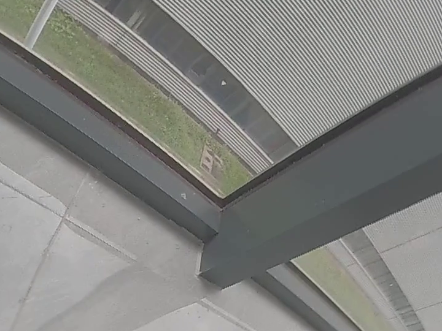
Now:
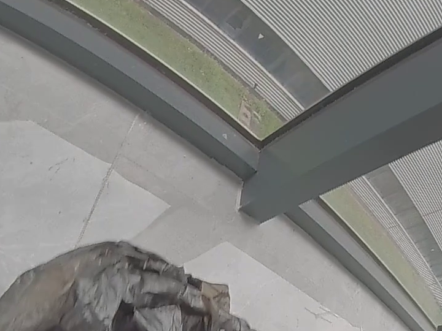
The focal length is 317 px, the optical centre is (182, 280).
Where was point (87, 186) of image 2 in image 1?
[25, 259]
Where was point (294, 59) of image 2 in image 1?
[260, 113]
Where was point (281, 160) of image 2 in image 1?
[245, 222]
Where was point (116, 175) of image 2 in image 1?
[60, 243]
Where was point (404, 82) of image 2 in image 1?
[379, 139]
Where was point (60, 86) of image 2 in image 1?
[1, 138]
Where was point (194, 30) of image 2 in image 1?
[153, 79]
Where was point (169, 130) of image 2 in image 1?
[123, 189]
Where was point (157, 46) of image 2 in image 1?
[112, 95]
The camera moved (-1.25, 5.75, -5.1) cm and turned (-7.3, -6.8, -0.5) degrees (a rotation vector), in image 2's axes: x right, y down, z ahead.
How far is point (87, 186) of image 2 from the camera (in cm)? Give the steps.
Same point in image 1: (25, 259)
Lens distortion: too large to triangulate
Depth ≈ 42.8 cm
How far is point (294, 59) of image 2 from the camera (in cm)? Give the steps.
Same point in image 1: (260, 113)
Lens distortion: too large to triangulate
Depth ≈ 46.1 cm
